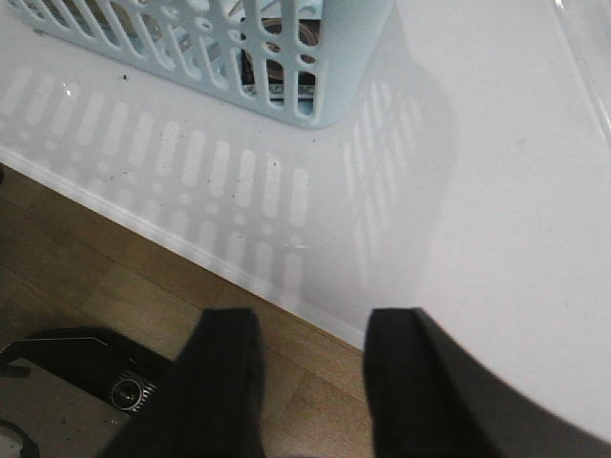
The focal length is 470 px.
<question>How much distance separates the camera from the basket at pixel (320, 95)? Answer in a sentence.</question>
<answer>From the viewpoint of this photo, the basket at pixel (320, 95) is 27.9 cm away.</answer>
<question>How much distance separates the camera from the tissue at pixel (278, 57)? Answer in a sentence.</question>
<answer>From the viewpoint of this photo, the tissue at pixel (278, 57) is 25.4 cm away.</answer>
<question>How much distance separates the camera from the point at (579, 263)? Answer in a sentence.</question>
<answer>From the viewpoint of this photo, the point at (579, 263) is 31.6 cm away.</answer>
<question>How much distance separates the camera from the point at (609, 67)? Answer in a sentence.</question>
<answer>From the viewpoint of this photo, the point at (609, 67) is 36.8 cm away.</answer>
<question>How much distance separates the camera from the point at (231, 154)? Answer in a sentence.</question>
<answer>From the viewpoint of this photo, the point at (231, 154) is 32.8 cm away.</answer>
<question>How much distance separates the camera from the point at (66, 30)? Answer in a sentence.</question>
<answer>From the viewpoint of this photo, the point at (66, 30) is 32.5 cm away.</answer>
